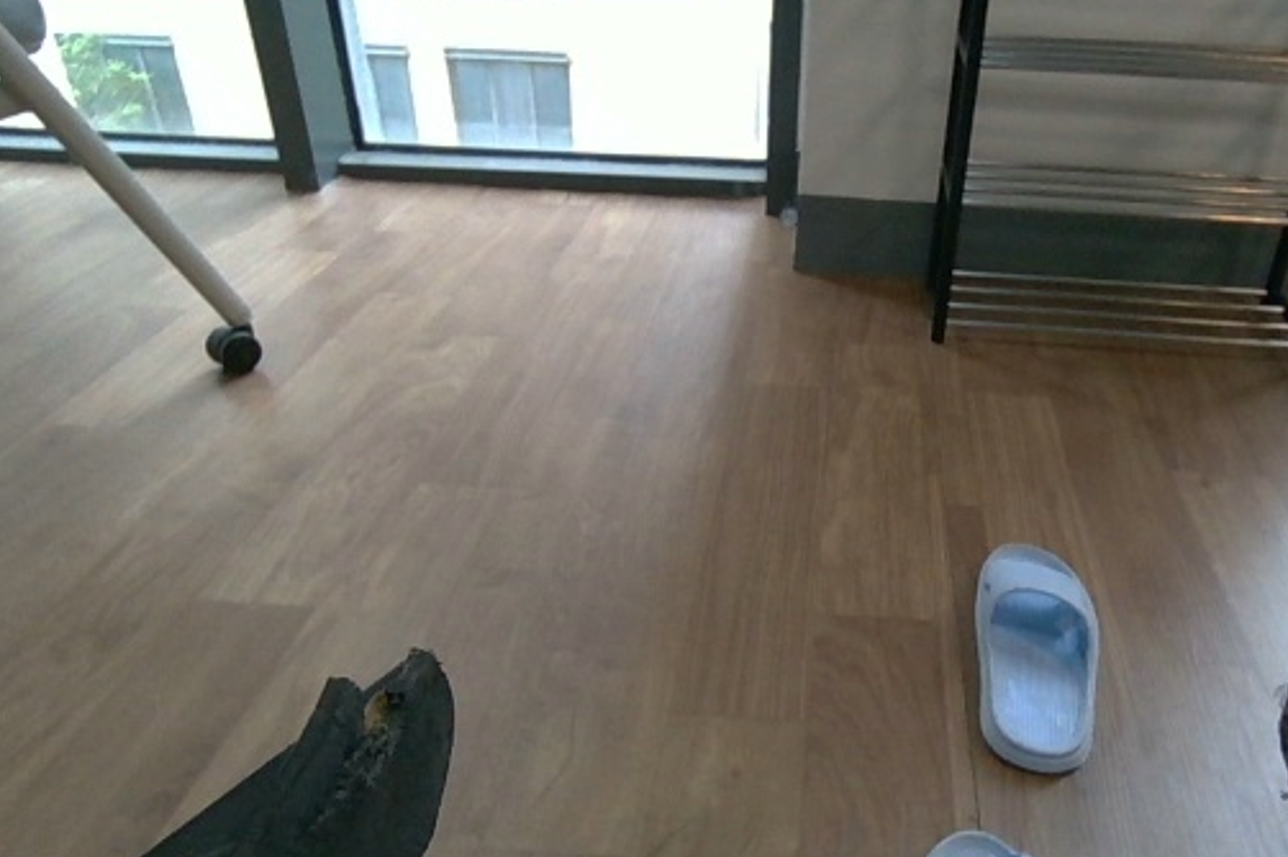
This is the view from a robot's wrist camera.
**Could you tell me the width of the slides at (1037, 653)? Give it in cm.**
Something like 8.9 cm.

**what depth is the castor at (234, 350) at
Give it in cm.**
That's 122.7 cm.

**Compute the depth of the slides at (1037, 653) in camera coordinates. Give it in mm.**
804 mm, roughly.

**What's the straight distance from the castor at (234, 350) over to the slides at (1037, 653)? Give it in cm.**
About 99.6 cm, straight-line.

